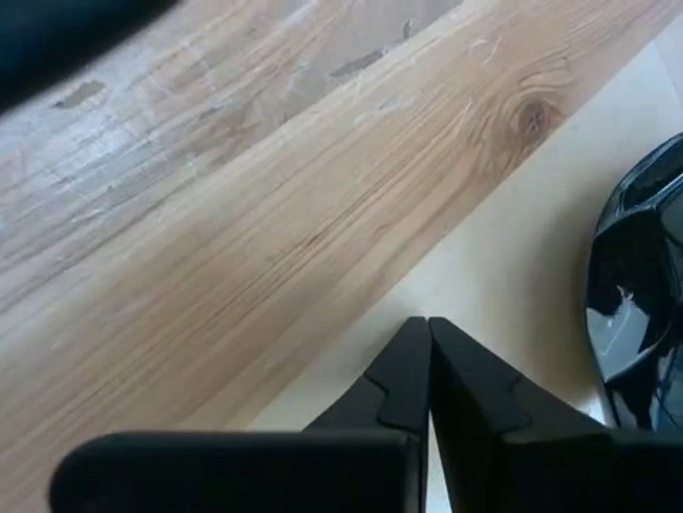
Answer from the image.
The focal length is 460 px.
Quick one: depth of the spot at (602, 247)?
Roughly 0.122 meters from the viewpoint.
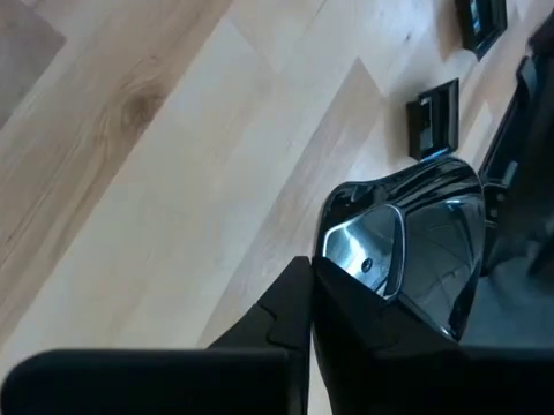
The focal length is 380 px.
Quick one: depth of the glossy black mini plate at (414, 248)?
Roughly 0.126 meters from the viewpoint.
